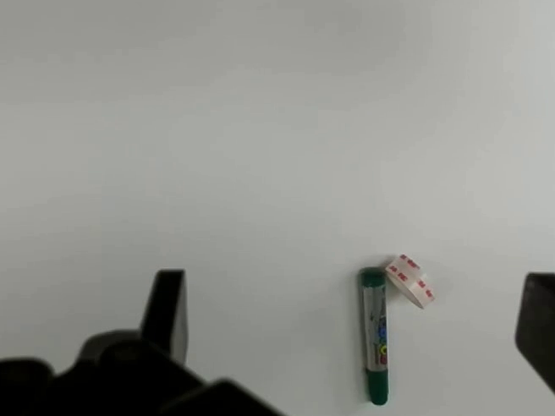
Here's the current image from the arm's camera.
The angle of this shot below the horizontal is 73°.
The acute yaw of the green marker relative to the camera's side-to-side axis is 84°.
